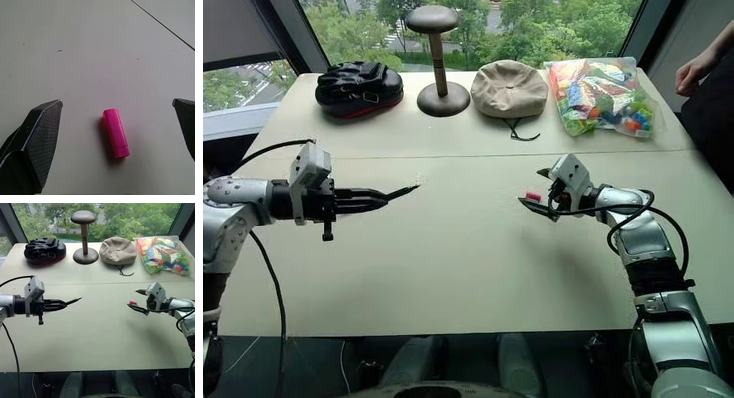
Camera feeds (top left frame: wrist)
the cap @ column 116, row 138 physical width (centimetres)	1
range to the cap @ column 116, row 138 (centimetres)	11
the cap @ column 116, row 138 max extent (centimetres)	4
